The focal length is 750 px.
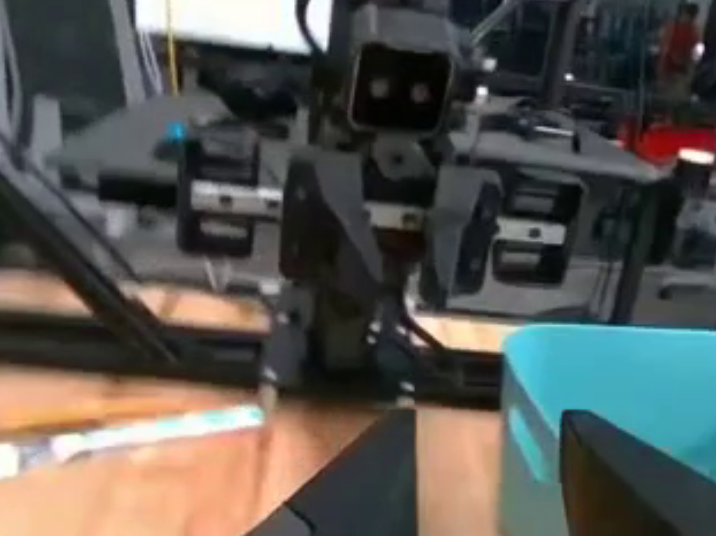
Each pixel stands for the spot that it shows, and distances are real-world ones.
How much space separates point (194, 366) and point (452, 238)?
34.4 cm

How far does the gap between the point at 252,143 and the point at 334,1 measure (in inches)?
3.63

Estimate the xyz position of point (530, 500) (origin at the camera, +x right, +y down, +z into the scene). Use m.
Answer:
(0.094, 0.127, 0.392)

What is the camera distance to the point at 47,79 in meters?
2.119

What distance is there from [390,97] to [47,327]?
409 millimetres

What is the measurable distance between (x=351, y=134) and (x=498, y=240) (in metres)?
0.087

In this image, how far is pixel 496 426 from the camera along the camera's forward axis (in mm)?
578

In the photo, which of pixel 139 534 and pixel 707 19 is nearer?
pixel 139 534

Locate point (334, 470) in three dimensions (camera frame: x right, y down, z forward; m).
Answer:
(-0.002, 0.022, 0.082)

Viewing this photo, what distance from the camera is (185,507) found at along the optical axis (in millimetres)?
457

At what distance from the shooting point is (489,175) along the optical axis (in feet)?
1.081

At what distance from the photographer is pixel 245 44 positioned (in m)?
3.068

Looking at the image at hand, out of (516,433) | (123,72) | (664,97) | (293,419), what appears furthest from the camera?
(664,97)

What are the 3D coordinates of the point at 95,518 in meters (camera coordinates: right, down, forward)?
(-0.151, 0.146, 0.440)

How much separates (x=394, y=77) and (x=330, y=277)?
9.5 centimetres

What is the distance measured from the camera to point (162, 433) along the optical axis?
52.6 centimetres

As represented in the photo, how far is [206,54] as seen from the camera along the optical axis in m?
3.109

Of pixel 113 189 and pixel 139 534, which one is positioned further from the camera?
pixel 113 189

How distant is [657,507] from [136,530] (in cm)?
41.7

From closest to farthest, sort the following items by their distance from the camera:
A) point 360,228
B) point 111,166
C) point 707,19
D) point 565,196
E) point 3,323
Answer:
1. point 360,228
2. point 565,196
3. point 3,323
4. point 111,166
5. point 707,19

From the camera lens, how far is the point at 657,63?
3413mm

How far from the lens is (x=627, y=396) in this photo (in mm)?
498

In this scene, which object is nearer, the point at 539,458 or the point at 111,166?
the point at 539,458
